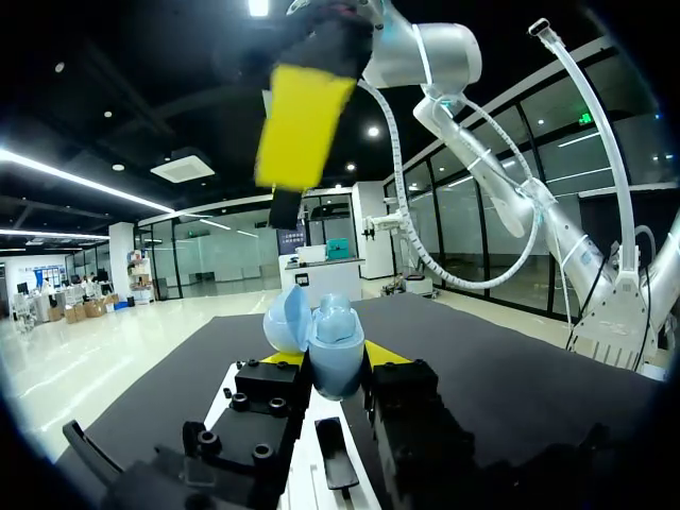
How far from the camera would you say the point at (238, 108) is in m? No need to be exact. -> I'd say 2.2 metres.
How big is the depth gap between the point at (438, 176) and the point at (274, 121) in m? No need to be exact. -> 3.3 metres more distance.
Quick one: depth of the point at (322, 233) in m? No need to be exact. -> 5.0 metres or so.
